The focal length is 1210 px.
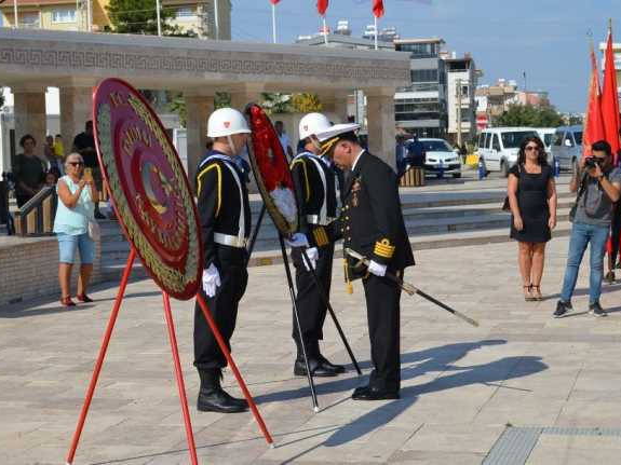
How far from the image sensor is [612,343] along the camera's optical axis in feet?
32.5

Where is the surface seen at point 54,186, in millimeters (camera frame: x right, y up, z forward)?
(-3323, 603, 15587)

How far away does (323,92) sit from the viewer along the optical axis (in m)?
31.9

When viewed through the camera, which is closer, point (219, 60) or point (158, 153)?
point (158, 153)

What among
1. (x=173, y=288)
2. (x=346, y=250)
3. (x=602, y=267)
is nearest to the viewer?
(x=173, y=288)

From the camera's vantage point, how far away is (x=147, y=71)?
80.6ft

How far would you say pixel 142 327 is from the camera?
11530mm

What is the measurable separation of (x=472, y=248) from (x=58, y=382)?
38.2 feet

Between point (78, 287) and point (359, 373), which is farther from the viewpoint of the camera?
point (78, 287)

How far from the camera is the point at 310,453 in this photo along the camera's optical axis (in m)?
6.53

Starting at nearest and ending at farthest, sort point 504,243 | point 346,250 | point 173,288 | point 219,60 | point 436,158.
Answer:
1. point 173,288
2. point 346,250
3. point 504,243
4. point 219,60
5. point 436,158

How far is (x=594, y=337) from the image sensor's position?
10313 mm

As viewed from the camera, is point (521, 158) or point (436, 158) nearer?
point (521, 158)

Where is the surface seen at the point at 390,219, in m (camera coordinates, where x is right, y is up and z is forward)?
(0.51, 0.08, 7.78)

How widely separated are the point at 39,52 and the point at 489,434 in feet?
57.1

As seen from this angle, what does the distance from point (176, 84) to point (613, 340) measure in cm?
1844

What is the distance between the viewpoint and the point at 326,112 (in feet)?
107

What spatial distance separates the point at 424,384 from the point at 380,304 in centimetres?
84

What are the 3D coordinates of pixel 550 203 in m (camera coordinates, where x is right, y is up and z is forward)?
(2.50, 0.30, 12.64)

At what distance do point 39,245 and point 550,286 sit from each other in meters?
5.95

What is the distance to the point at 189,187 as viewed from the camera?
676 cm

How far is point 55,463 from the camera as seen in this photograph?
253 inches

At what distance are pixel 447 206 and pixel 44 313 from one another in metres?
13.4
